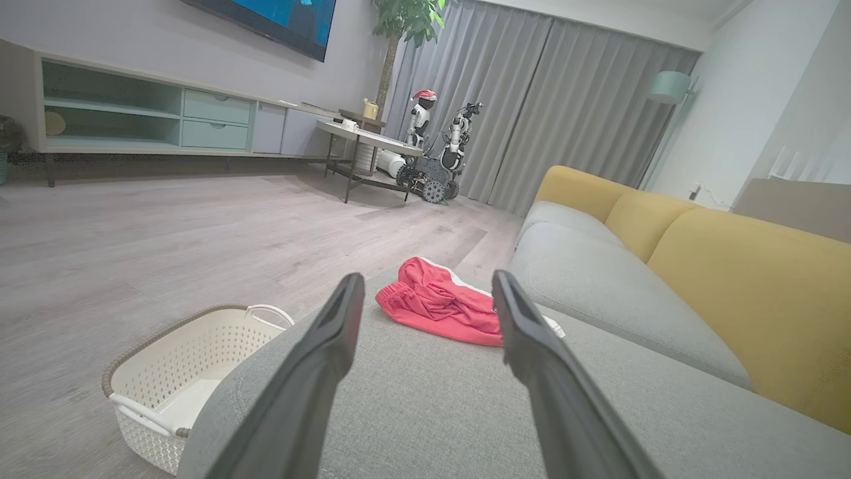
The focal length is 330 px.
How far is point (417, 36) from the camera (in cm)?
303.7
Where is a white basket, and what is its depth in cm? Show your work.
Pixel: (163, 378)
Endpoints: (125, 441), (232, 305)
Size in pixels = √((232 − 125)² + (441 − 305)²) = 173 px
True size ≈ 29.2 cm
Distance from the camera = focal length × true size / size in pixels = 330 × 29.2 / 173 = 55.7 cm
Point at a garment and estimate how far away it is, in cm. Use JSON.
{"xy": [429, 301], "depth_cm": 44.5}
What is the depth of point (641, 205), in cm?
200.0
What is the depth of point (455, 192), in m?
3.460
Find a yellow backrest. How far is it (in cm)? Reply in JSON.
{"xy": [754, 271], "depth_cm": 88.5}
